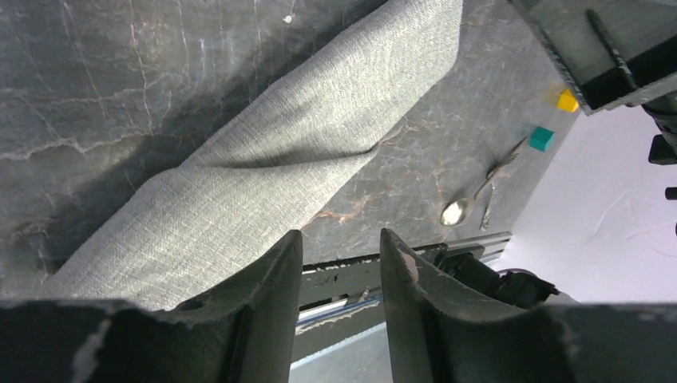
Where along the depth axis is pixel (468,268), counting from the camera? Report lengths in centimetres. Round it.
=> 55 cm
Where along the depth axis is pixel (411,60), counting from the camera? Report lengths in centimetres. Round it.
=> 21 cm
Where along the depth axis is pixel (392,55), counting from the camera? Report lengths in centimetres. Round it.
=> 20 cm
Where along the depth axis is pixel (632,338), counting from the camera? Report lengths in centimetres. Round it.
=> 3 cm
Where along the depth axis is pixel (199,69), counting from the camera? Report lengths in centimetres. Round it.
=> 15 cm
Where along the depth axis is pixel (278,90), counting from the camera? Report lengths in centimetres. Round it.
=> 17 cm
